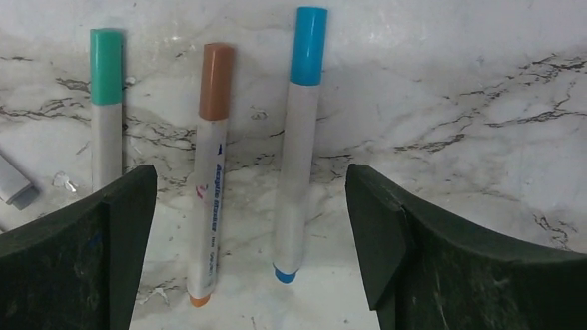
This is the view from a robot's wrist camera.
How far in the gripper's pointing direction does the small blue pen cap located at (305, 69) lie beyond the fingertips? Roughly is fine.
4 centimetres.
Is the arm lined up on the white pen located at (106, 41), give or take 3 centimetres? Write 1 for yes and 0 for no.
0
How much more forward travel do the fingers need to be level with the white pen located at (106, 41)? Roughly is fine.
5 centimetres.
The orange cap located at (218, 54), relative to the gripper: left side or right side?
Left.
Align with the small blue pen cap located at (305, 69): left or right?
Right.
